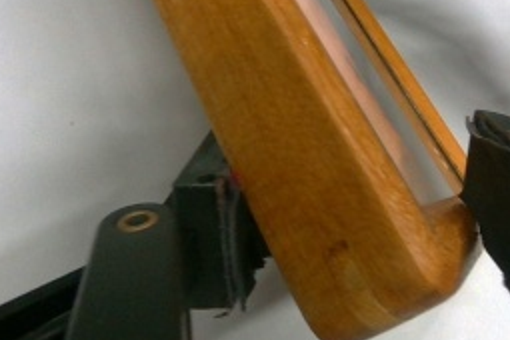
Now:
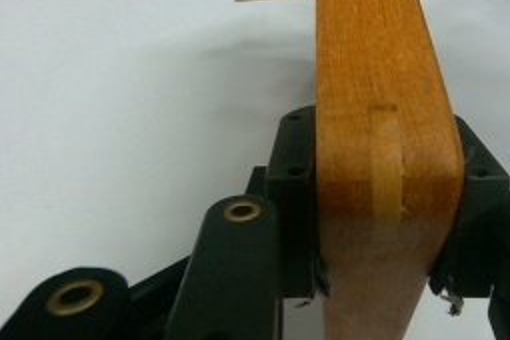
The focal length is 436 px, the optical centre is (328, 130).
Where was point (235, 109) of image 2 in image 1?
hidden
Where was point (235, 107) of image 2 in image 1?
hidden
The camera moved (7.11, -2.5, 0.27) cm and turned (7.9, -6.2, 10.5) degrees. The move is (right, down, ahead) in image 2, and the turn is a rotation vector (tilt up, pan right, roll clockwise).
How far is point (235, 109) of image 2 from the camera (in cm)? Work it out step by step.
Same point in image 1: hidden, so can't triangulate
Depth by eye ~ 22.4 cm
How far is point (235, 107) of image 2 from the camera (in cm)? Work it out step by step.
Same point in image 1: hidden, so can't triangulate
Depth by eye ~ 22.5 cm
